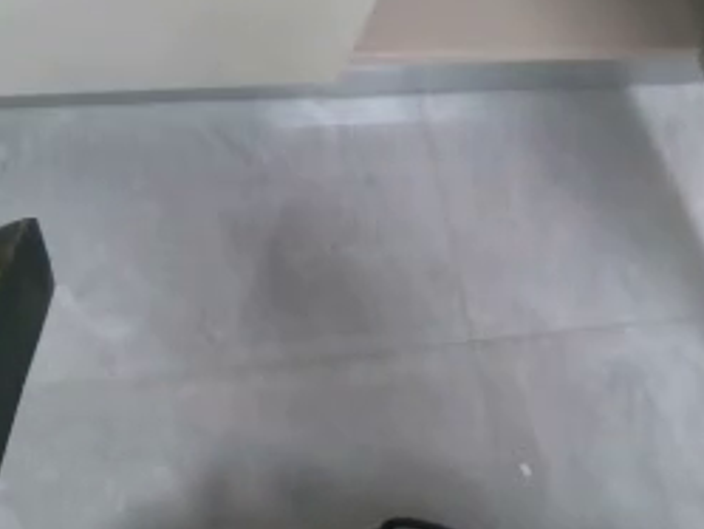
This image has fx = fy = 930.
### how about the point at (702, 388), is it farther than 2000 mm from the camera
No

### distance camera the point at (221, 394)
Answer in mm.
~800 mm

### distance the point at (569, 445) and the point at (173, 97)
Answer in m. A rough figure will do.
~0.49 m

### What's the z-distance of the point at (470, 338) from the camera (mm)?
~875 mm

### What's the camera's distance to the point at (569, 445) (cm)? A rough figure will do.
~86 cm

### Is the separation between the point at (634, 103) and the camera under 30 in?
No

